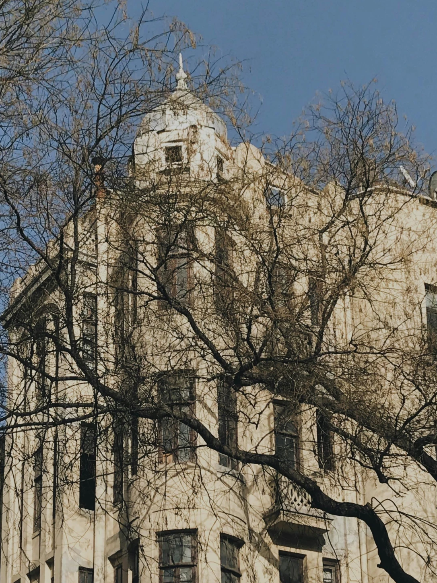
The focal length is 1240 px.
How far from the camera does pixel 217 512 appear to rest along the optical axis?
23740 millimetres

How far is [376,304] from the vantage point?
21.7 meters

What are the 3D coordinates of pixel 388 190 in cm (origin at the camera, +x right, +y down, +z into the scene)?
(231, -137, 1686)

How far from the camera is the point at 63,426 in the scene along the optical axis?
16538 mm

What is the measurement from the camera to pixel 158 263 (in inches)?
555

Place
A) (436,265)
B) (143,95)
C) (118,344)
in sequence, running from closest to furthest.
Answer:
1. (143,95)
2. (118,344)
3. (436,265)

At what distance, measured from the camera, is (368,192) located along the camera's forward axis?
649 inches

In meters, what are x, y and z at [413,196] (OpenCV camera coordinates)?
(2.73, -1.33, 17.39)

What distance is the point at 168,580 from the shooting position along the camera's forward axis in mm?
23685

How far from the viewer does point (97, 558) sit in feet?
84.5

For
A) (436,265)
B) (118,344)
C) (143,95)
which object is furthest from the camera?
(436,265)

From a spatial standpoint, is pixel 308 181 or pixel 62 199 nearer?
pixel 62 199

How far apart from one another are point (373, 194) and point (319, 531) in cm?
986

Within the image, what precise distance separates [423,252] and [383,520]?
5433 millimetres

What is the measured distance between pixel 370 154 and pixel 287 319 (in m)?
2.88

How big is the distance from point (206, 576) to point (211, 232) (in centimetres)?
736

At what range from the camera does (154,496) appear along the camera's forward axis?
22.2 meters

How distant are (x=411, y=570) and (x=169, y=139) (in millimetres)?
12134

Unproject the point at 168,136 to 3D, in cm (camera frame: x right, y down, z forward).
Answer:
(-65, -203, 1615)

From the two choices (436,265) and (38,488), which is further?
(436,265)

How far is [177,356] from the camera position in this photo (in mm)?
19333

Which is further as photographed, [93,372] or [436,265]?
[436,265]

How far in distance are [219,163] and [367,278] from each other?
3.61 meters
